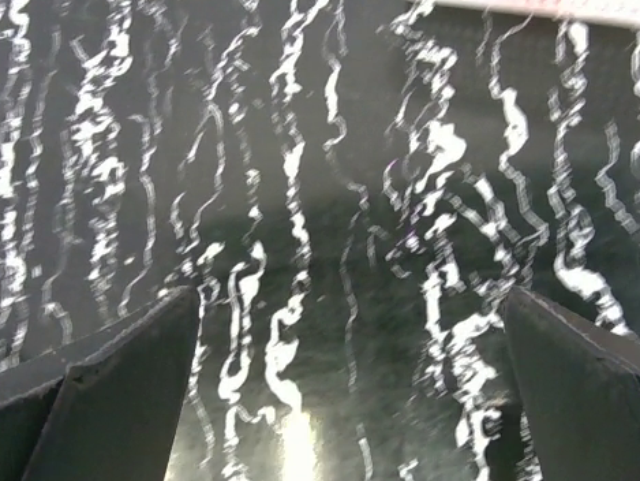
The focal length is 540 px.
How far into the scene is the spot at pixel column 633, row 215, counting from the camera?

Estimated at 34.2 cm.

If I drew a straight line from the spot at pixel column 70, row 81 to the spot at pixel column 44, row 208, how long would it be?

Estimated: 13.9 cm.

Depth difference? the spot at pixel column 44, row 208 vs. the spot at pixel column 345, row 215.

by 11.2 cm

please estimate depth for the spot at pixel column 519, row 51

The camera is 40.3 cm from the spot at pixel column 519, row 51.

